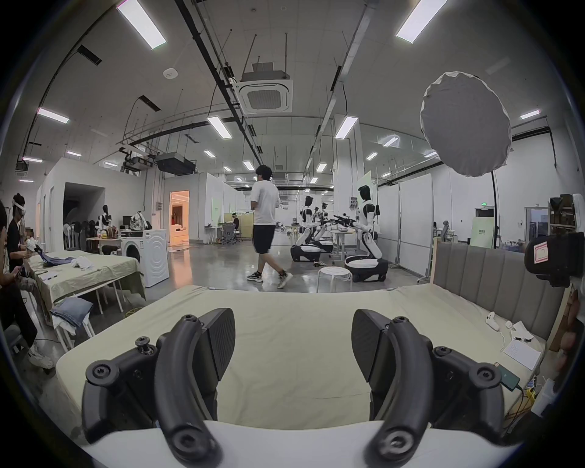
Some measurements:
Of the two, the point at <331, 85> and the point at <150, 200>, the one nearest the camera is the point at <331, 85>.
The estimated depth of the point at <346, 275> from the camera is 1.65 m.
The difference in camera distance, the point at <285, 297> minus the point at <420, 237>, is -1.51 m.
